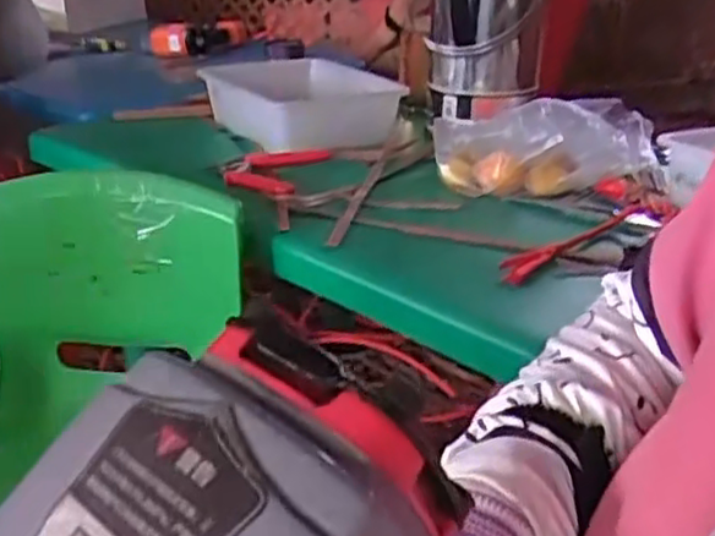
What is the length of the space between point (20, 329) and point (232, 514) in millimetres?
850

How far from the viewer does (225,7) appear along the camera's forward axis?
217.8cm

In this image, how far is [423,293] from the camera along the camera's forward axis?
0.73 m

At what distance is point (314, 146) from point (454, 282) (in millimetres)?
414

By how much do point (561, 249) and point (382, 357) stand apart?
79.3 cm

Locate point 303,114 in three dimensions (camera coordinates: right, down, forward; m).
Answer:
(-0.066, -0.187, 1.039)

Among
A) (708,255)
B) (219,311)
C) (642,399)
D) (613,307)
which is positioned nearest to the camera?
(708,255)

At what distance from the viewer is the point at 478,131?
0.94m

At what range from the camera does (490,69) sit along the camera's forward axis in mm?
1135

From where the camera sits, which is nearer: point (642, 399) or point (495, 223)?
point (642, 399)

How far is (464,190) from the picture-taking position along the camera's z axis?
3.150 feet

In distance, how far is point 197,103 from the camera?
128.7 centimetres

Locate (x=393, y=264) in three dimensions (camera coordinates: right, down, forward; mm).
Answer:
(33, -3, 768)

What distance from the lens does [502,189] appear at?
931 millimetres

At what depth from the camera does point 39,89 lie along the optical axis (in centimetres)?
141.6

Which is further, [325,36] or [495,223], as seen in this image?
[325,36]

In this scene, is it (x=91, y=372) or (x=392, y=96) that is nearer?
(x=91, y=372)

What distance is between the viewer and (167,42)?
1.57 m

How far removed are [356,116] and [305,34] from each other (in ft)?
3.58

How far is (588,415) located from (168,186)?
23.88 inches

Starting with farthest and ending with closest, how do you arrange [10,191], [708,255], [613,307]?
[10,191]
[613,307]
[708,255]

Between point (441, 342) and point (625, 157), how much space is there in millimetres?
340

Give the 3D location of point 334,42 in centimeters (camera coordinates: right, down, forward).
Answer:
(-5.5, -55.5, 209.2)
